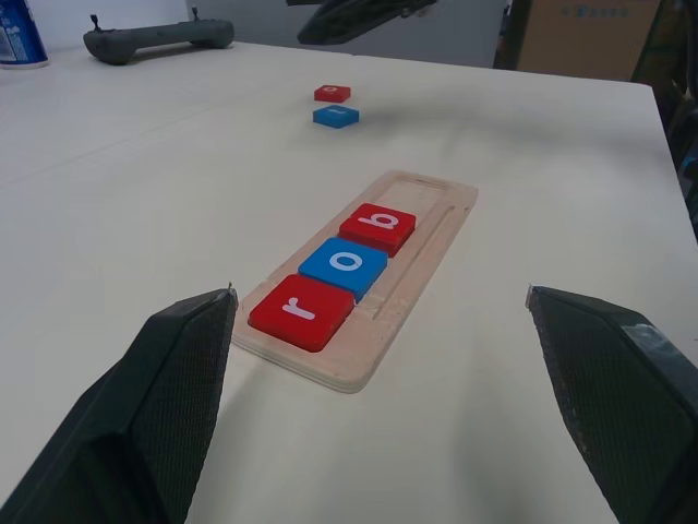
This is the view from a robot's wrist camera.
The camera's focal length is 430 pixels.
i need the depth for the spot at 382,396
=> Approximately 14.3 cm.
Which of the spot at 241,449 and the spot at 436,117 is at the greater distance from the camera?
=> The spot at 436,117 is further away.
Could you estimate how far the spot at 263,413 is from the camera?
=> That's 13.7 cm.
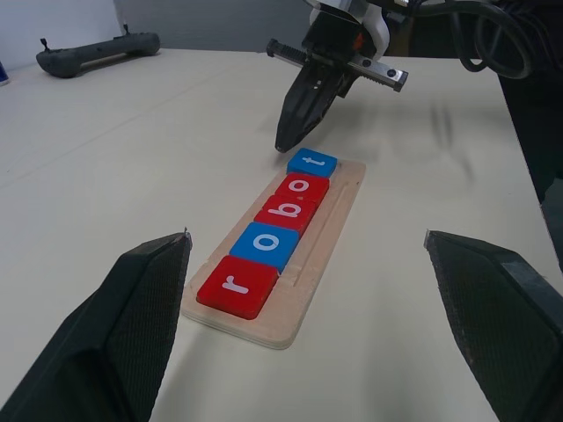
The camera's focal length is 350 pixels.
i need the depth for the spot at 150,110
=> Approximately 41.5 cm.
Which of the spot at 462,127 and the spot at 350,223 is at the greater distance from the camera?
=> The spot at 462,127 is further away.
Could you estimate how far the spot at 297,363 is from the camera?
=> That's 14.4 cm.
